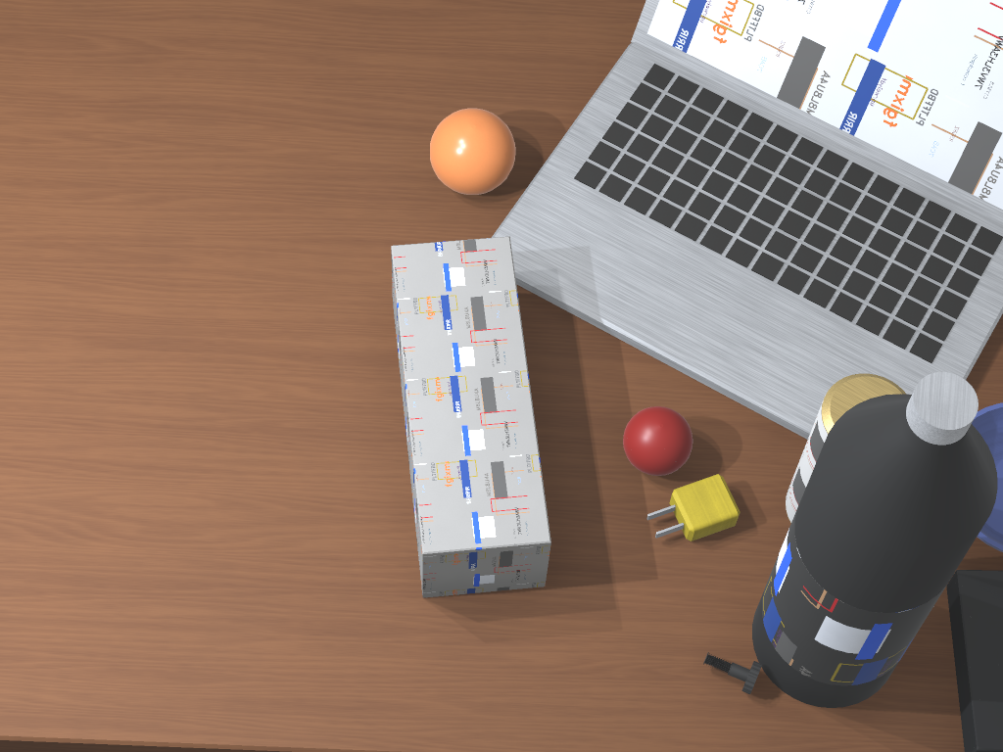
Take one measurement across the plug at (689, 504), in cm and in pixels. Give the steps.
Actual size: about 3.2 cm
Endpoints: (683, 487), (701, 536)
Apparent size = sqrt((701 - 683)^2 + (536 - 487)^2) = 52 px
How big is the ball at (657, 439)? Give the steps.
Actual size: about 4.2 cm
Endpoints: (657, 406), (657, 475)
Apparent size = 475 - 406 = 69 px
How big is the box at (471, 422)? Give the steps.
Actual size: about 21.6 cm
Endpoints: (453, 241), (489, 591)
Apparent size = sqrt((489 - 453)^2 + (591 - 241)^2) = 352 px
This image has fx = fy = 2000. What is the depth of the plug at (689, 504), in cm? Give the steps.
Depth = focal length * actual size / apparent size = 2000 * 3.2 / 52 = 123.1 cm
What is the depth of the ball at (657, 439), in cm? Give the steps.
Depth = focal length * actual size / apparent size = 2000 * 4.2 / 69 = 121.7 cm
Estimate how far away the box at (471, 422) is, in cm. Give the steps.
Depth = focal length * actual size / apparent size = 2000 * 21.6 / 352 = 122.7 cm
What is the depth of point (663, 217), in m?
1.312
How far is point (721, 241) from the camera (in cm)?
130.5
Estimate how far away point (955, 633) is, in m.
1.187
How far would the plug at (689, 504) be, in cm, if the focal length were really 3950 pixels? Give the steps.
Depth = focal length * actual size / apparent size = 3950 * 3.2 / 52 = 243.1 cm
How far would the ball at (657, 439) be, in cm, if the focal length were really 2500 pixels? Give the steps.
Depth = focal length * actual size / apparent size = 2500 * 4.2 / 69 = 152.2 cm
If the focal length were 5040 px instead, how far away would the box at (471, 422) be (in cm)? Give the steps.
Depth = focal length * actual size / apparent size = 5040 * 21.6 / 352 = 309.3 cm
